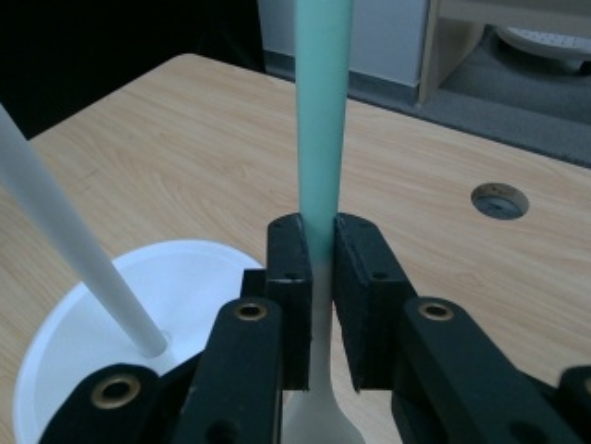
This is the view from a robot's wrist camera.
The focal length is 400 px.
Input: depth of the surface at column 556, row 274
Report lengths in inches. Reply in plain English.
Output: It's 12.7 inches away.
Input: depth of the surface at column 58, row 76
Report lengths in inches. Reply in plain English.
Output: It's 53.5 inches away.
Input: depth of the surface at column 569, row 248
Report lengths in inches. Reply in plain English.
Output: It's 13.3 inches away.
